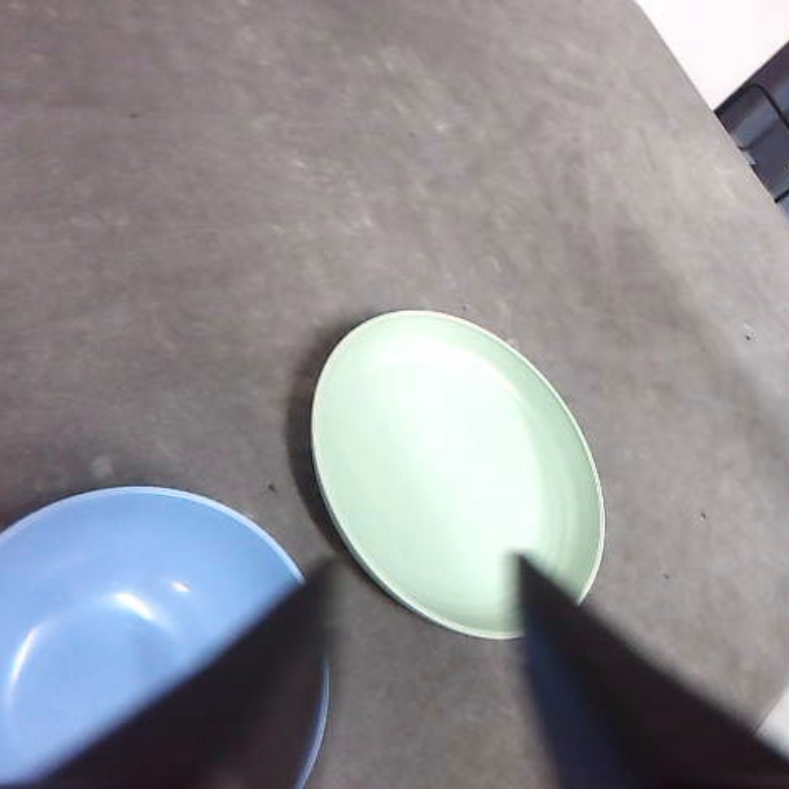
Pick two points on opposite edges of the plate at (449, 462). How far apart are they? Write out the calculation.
Physical span ~ 16.4 cm
Edge pixels: (364, 322), (511, 567)
Apparent span = sqrt((511 - 364)**2 + (567 - 322)**2) = 286 px
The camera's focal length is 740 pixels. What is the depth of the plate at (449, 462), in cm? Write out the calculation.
Distance from the camera = focal length * physical span / apparent span = 740 * 16.4 / 286 = 42.4 cm
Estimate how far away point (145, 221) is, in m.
0.410
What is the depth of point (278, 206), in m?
0.472
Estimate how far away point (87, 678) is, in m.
0.290
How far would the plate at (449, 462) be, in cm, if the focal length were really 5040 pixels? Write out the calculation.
Distance from the camera = focal length * physical span / apparent span = 5040 * 16.4 / 286 = 289.0 cm
